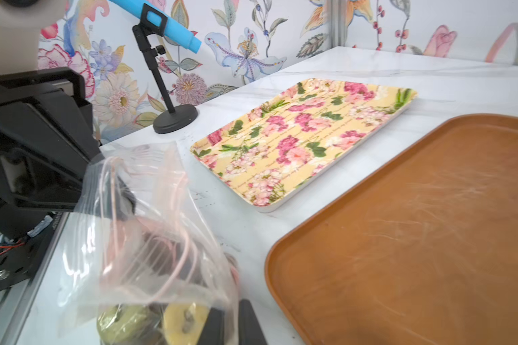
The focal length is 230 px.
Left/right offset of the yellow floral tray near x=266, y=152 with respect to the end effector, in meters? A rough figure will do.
0.05 m to the right.
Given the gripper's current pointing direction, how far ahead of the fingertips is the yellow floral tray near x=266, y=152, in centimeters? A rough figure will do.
26 cm.
